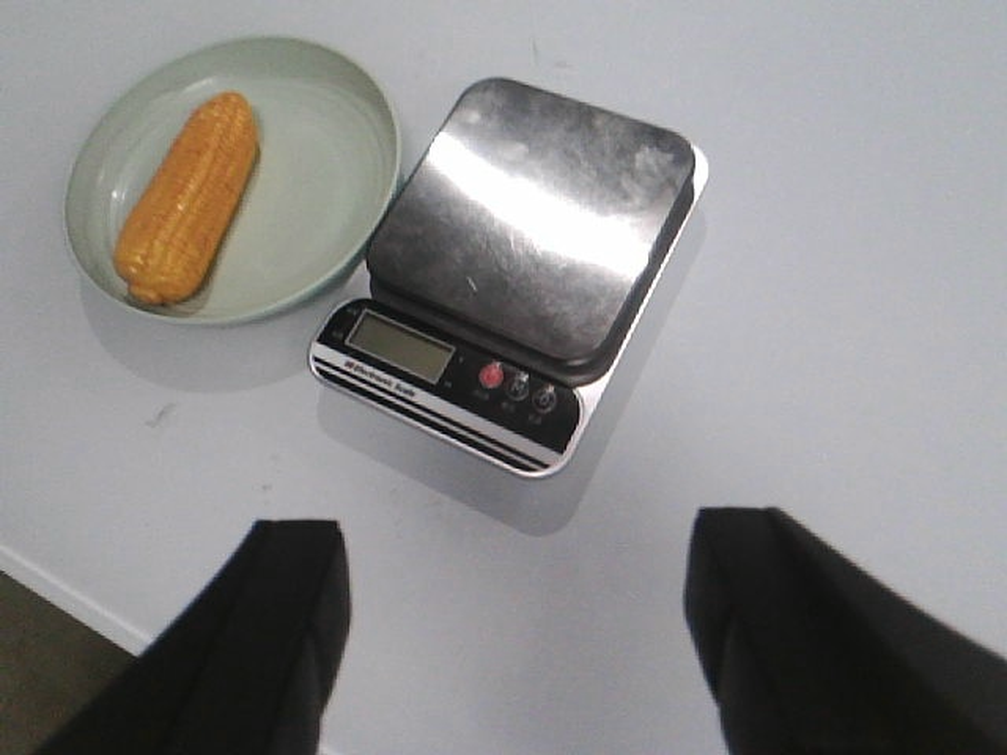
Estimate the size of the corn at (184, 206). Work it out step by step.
Actual size ≈ 13.5 cm
Opposite edges: (141, 301), (237, 93)
Apparent size = sqrt((237 - 141)^2 + (301 - 93)^2) = 229 px
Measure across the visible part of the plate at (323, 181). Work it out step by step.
Actual size ≈ 19.5 cm
Opposite edges: (77, 261), (388, 106)
Apparent size = sqrt((388 - 77)^2 + (261 - 106)^2) = 347 px
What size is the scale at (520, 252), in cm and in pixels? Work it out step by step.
Actual size ≈ 19.6 cm
Opposite edges: (427, 430), (586, 105)
Apparent size = sqrt((586 - 427)^2 + (430 - 105)^2) = 362 px
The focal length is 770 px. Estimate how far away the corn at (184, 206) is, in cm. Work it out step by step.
Depth = focal length * actual size / apparent size = 770 * 13.5 / 229 = 45.4 cm
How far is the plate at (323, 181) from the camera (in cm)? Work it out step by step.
Depth = focal length * actual size / apparent size = 770 * 19.5 / 347 = 43.3 cm
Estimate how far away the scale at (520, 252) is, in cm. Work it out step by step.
Depth = focal length * actual size / apparent size = 770 * 19.6 / 362 = 41.7 cm
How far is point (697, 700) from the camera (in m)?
0.331
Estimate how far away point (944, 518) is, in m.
0.352
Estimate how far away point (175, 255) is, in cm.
41.3
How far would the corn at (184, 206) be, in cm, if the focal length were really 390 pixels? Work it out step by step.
Depth = focal length * actual size / apparent size = 390 * 13.5 / 229 = 23.0 cm
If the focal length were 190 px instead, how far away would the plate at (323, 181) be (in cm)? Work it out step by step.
Depth = focal length * actual size / apparent size = 190 * 19.5 / 347 = 10.7 cm
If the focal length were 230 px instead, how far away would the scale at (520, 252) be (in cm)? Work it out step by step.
Depth = focal length * actual size / apparent size = 230 * 19.6 / 362 = 12.5 cm
